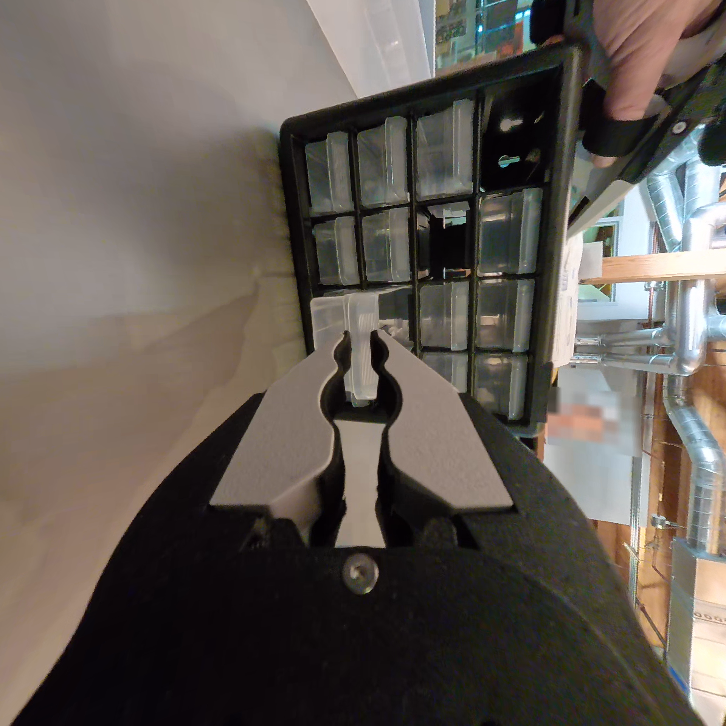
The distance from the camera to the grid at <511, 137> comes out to 9 inches.
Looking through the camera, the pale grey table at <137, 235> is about 6 inches away.
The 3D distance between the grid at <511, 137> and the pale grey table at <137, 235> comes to 10 inches.
